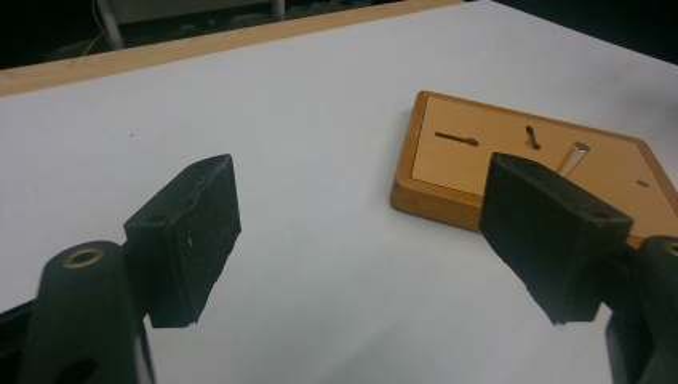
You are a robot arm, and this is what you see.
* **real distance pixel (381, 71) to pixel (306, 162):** 0.17 metres
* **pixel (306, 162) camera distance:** 0.24 metres
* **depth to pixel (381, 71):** 0.36 metres
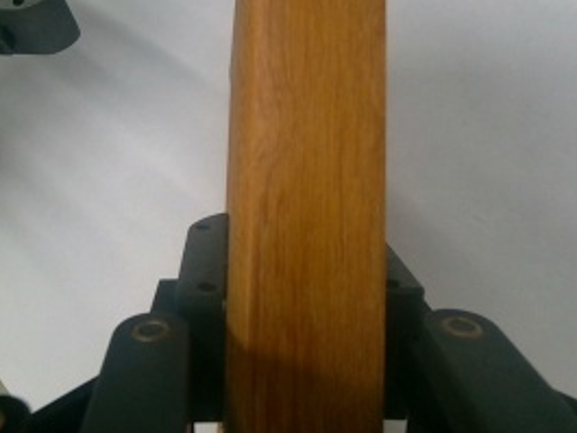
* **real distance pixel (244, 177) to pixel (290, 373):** 0.03 metres
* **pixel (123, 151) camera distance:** 0.22 metres
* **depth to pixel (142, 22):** 0.22 metres
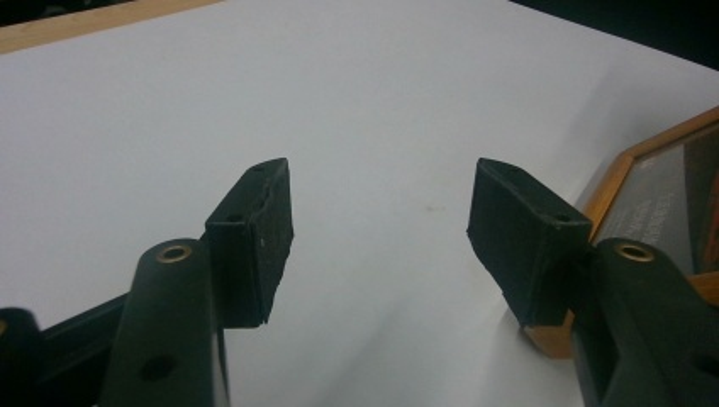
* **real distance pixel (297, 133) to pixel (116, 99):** 0.12 metres
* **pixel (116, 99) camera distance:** 0.24 metres
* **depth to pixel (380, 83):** 0.30 metres
